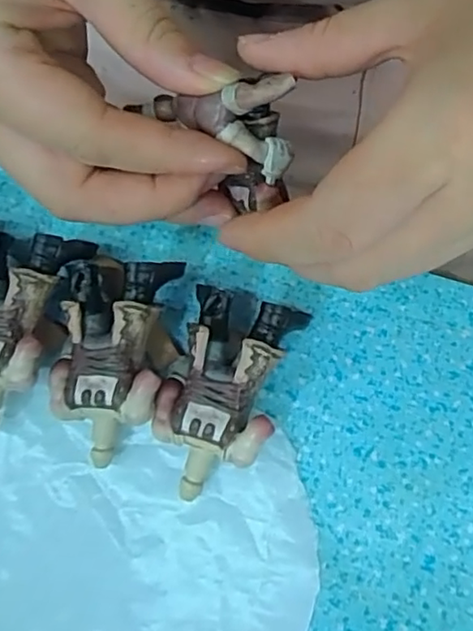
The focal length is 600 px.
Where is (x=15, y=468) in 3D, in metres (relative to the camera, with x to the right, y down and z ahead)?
(-0.065, 0.043, 0.207)

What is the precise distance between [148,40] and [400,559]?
6.60 inches

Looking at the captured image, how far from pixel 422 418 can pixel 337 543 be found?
44 mm

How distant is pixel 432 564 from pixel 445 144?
0.125 metres

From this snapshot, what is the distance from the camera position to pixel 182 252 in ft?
0.695

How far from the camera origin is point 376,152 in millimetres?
135

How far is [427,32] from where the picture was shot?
141mm

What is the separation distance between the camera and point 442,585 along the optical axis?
187 mm

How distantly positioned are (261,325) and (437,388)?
6.1cm

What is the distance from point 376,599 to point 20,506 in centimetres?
10.9

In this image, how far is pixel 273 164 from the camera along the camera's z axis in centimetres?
17.2

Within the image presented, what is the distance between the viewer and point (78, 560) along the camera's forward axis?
0.659 ft

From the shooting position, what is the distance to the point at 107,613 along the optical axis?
7.77 inches

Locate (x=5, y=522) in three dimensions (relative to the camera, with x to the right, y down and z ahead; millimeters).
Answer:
(-66, 57, 205)

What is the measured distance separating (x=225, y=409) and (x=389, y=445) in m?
0.053

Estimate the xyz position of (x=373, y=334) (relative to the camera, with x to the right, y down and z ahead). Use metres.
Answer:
(0.047, 0.005, 0.200)

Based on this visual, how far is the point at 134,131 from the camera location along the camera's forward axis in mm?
159

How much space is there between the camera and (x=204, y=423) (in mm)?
186
